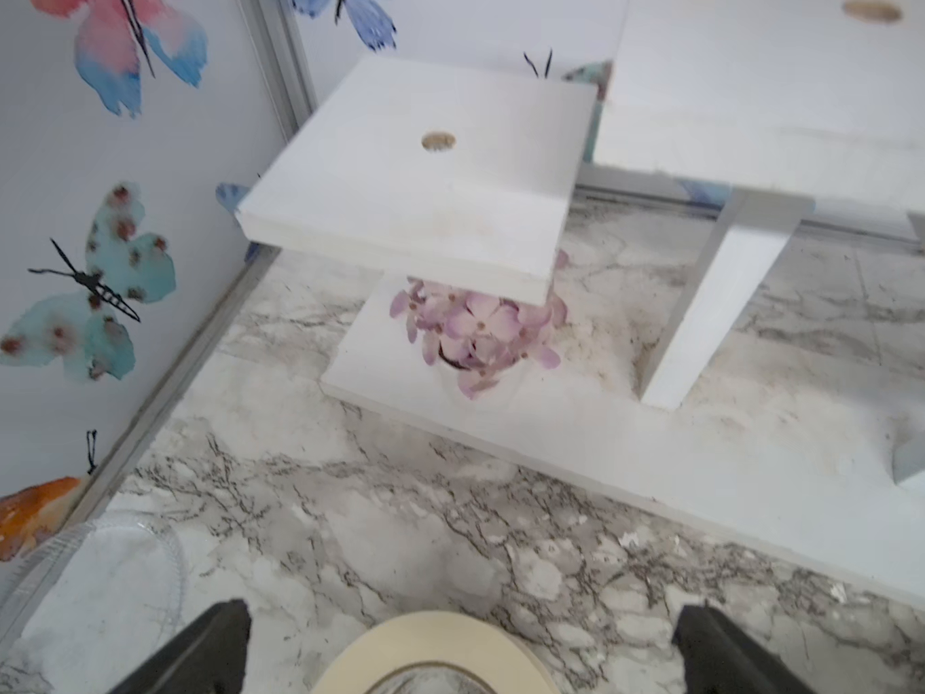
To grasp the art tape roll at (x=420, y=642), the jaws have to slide left.
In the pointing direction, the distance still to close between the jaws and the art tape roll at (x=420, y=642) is 2.6 in.
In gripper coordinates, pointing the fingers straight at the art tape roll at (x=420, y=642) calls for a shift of 0.7 in to the left and 4.0 in down.
